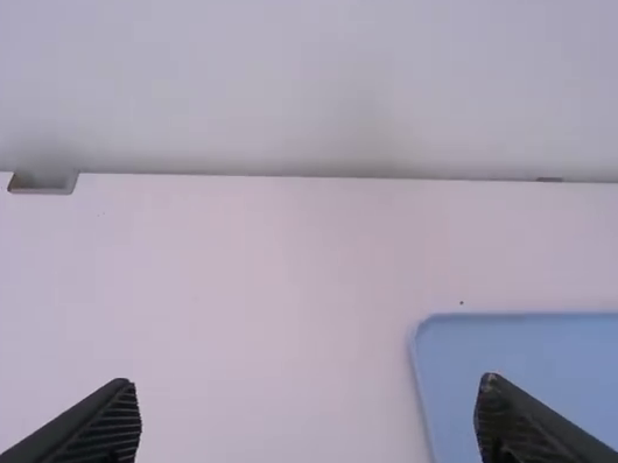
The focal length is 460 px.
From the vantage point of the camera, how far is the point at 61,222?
44.2 cm

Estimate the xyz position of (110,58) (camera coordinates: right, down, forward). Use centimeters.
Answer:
(-18.3, -15.9, 41.5)

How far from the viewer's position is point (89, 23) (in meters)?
0.39

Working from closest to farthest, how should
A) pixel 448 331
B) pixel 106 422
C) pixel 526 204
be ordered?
pixel 106 422 → pixel 448 331 → pixel 526 204

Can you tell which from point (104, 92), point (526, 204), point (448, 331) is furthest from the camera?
point (526, 204)

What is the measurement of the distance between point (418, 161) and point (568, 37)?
7.43 inches

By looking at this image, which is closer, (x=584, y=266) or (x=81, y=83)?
(x=81, y=83)

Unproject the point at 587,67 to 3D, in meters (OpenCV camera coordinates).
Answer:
(0.279, -0.165, 0.459)

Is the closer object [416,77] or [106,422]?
[106,422]

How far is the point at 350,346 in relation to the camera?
0.39 metres

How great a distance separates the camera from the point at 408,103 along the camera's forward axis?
47.8 cm

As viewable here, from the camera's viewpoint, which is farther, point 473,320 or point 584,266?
point 584,266

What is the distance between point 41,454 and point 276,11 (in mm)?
399

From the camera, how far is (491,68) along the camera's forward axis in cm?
45.2

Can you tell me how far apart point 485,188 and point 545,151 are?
0.281 ft

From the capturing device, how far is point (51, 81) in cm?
42.7

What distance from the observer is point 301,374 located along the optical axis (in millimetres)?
371

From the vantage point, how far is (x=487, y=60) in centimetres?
44.5

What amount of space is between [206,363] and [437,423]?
188 mm

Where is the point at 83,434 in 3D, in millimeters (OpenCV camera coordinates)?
(-36, 33, 72)

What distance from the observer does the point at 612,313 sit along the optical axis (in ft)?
1.43

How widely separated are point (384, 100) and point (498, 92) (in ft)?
0.39

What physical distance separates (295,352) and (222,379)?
0.06 meters
